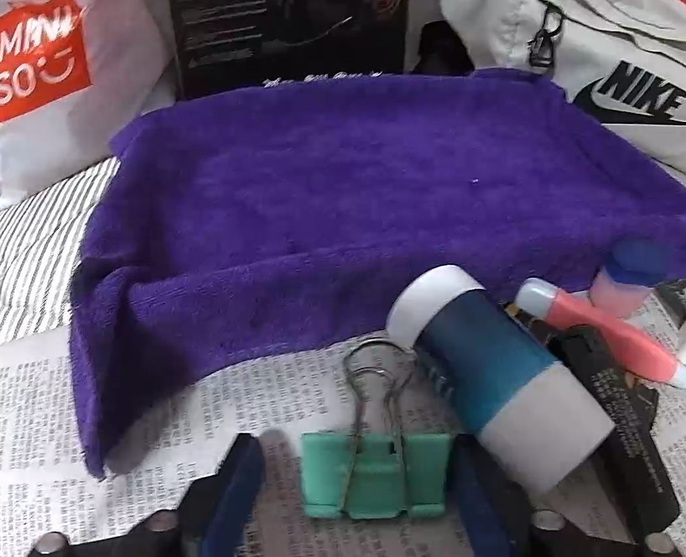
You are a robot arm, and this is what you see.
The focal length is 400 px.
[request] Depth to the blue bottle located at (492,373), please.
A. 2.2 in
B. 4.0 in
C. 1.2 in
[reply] B
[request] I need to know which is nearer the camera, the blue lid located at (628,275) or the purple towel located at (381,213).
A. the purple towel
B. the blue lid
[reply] B
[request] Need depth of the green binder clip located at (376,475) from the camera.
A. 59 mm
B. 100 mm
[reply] B
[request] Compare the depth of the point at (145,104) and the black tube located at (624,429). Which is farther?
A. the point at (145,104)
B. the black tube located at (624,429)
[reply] A
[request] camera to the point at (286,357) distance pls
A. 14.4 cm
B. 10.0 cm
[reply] A
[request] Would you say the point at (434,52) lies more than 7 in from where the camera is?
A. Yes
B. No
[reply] A
